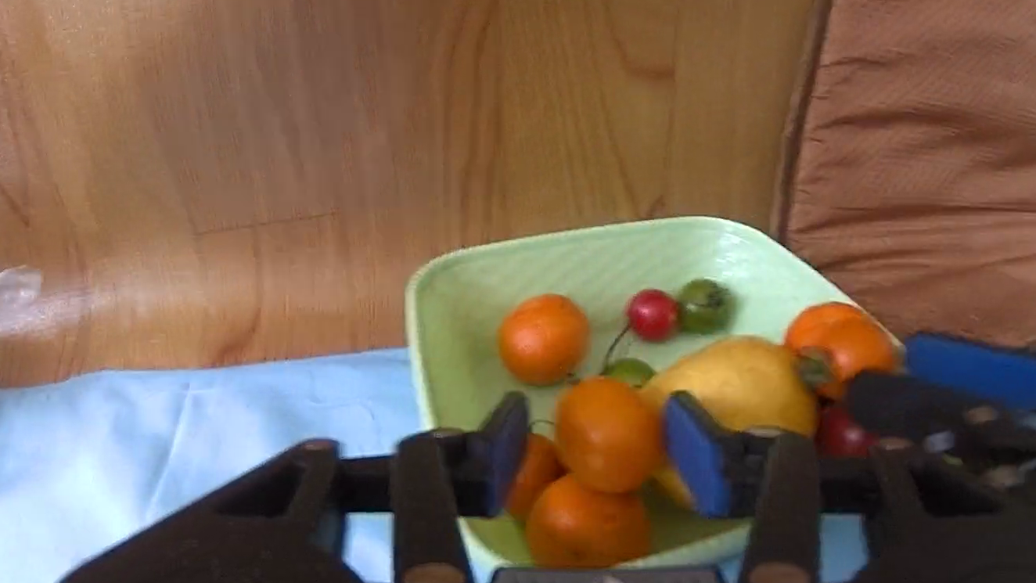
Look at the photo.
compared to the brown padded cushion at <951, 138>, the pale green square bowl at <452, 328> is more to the left in this shot.
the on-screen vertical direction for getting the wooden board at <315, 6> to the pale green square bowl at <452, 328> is down
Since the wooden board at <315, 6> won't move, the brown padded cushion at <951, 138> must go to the left in the image to meet it.
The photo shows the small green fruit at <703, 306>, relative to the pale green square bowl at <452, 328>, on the right.
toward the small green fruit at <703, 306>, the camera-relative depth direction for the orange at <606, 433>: farther
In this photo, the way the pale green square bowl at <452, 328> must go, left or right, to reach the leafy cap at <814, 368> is right.
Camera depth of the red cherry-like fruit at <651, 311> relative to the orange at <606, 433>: farther.
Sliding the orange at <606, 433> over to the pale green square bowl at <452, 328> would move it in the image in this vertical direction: up.
